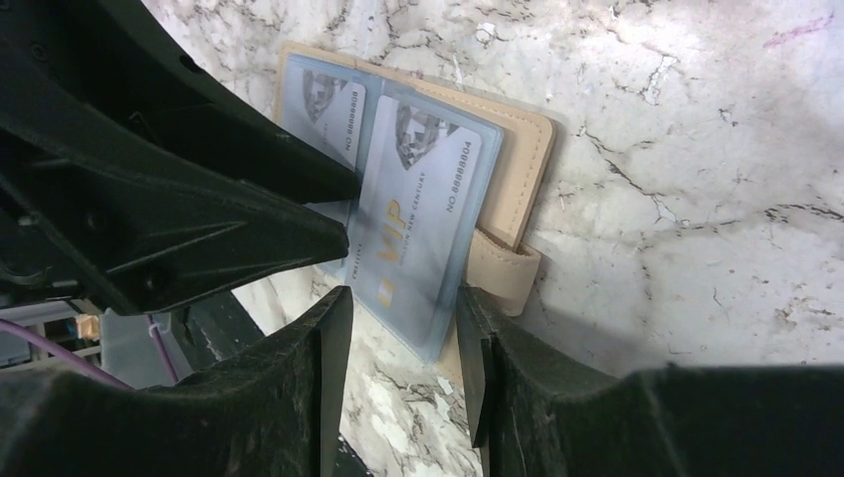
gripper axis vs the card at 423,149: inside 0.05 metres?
yes

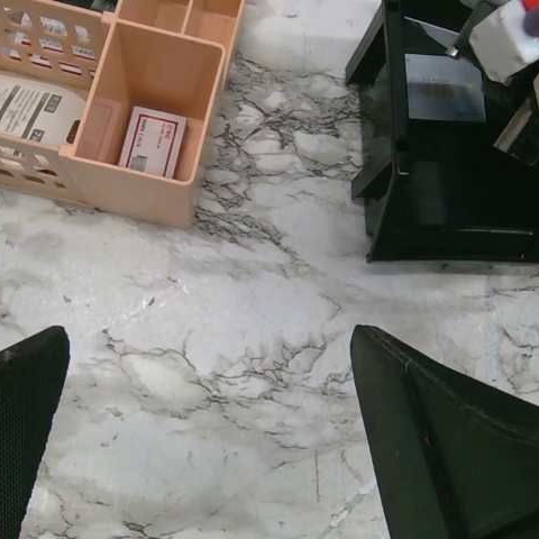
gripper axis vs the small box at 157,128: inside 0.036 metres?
no

